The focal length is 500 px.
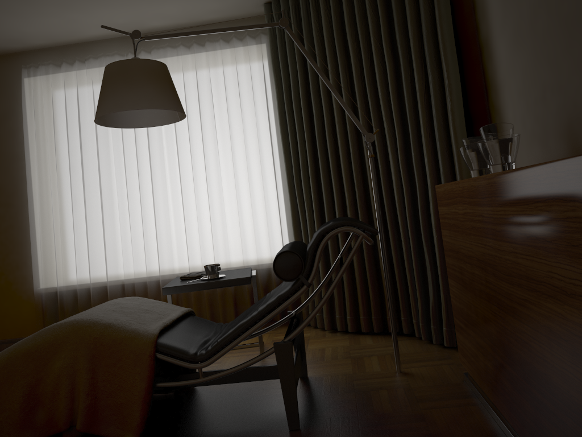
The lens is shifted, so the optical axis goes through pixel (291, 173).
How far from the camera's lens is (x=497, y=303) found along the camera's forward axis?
5.31 feet

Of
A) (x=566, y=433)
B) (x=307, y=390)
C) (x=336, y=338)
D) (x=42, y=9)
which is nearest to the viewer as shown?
(x=566, y=433)

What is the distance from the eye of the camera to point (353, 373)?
2566 millimetres

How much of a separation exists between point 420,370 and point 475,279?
87 centimetres

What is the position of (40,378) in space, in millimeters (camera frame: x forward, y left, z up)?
(2084, 1039, -849)

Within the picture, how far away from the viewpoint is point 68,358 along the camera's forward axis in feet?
6.77

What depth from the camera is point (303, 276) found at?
6.73ft

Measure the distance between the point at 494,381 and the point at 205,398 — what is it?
1.38 metres

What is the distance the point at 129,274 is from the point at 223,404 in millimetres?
1914

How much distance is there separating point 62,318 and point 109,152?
1.37m

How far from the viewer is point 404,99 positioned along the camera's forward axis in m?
3.07

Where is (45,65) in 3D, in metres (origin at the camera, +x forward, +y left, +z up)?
(4.12, 2.02, 0.89)

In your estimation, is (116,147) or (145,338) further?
(116,147)

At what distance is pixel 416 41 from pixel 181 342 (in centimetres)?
205

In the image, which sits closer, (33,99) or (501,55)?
(501,55)

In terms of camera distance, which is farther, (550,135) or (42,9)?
(42,9)

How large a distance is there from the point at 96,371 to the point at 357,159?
6.48ft

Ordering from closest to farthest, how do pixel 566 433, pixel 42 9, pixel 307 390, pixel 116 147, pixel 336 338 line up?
pixel 566 433 → pixel 307 390 → pixel 336 338 → pixel 42 9 → pixel 116 147

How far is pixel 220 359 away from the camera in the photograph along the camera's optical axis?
3120 millimetres

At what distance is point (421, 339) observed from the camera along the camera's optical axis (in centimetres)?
304

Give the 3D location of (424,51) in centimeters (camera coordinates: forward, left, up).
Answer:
(292, -78, 71)

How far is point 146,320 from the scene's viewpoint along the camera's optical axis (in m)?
2.26

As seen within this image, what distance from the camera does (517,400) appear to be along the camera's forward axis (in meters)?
1.53
